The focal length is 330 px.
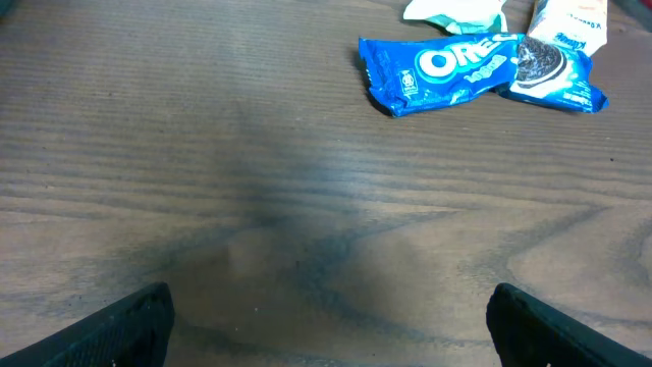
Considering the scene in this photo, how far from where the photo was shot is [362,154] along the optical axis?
8.27 inches

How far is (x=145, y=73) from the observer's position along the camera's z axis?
207 millimetres

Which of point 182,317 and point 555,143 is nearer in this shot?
point 182,317

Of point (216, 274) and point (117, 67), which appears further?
point (117, 67)

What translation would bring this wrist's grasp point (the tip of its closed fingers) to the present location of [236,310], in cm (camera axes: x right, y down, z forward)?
(-4.4, 2.8, 6.5)

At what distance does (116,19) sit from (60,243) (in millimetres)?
153

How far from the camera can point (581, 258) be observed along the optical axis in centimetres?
20.6

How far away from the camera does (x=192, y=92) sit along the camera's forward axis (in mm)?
207

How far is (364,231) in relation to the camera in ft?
0.62

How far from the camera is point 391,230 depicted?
0.629ft

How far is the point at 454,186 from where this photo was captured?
212mm

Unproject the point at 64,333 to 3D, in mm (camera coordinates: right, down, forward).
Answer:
(-52, 30, 65)

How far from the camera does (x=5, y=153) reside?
172 millimetres

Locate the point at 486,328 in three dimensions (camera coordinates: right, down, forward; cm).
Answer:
(8.6, 7.8, 17.8)

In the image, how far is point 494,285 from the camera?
189mm

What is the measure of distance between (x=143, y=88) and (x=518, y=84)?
0.827 feet

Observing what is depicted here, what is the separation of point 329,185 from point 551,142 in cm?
17.4

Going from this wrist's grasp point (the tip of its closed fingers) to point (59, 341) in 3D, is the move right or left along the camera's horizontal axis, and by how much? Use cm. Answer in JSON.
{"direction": "left", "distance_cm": 5.0}

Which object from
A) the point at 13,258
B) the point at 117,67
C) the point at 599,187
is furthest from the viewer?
the point at 599,187

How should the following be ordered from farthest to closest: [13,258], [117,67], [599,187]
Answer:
[599,187] → [117,67] → [13,258]

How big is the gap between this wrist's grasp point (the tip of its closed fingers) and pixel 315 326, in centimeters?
7.8

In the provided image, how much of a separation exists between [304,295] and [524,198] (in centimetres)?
15.8

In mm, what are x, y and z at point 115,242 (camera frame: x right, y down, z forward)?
(-106, 29, 163)

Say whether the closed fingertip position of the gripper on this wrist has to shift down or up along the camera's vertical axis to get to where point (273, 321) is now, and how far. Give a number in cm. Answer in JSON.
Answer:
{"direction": "down", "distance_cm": 3.3}

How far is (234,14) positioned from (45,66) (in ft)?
0.40

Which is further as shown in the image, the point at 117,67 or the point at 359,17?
the point at 359,17

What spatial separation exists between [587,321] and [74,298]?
0.888 ft
